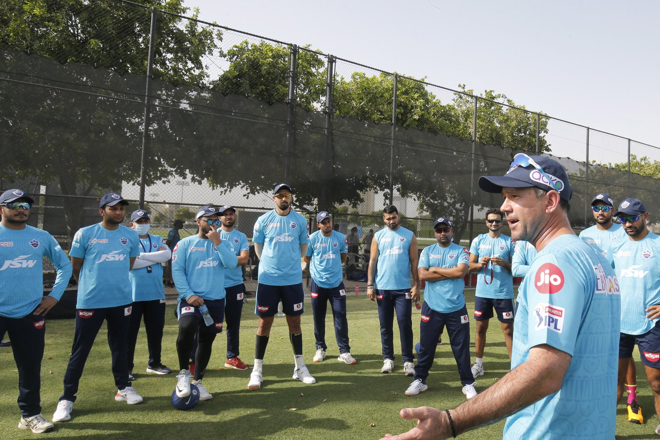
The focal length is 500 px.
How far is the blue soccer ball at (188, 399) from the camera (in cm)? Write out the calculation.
Opposite edges: (171, 396), (199, 396)
Real size ≈ 28.3 cm
Size in the image = 199 − 171 = 28 px
Distance = focal length × real size ÷ size in the image = 500 × 28.3 ÷ 28 = 505.4 cm
